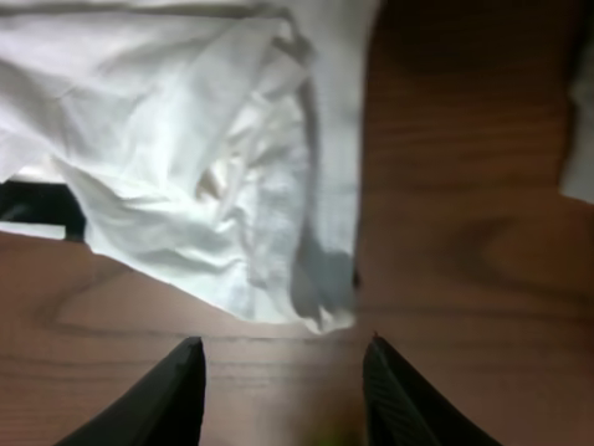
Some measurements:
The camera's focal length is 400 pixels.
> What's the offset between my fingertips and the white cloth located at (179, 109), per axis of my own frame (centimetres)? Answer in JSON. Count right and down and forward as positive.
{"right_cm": -4.4, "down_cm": -4.4, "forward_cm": 10.1}
